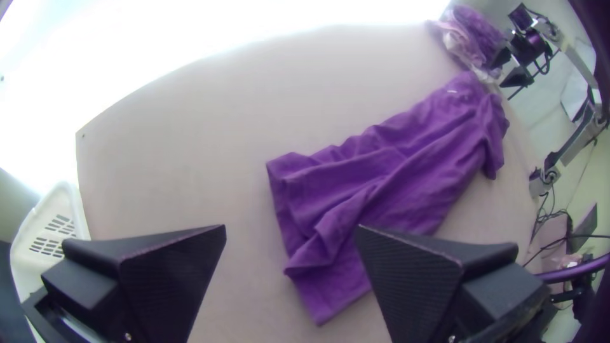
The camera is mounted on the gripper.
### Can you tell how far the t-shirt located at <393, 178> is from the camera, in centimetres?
Approx. 24.3 cm

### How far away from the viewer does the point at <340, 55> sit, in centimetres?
Approx. 36.9 cm

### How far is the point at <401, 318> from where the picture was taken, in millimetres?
Approx. 62 mm

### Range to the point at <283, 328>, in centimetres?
Approx. 20.5 cm

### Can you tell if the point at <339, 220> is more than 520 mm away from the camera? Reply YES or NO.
NO

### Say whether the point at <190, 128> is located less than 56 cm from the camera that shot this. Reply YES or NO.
YES

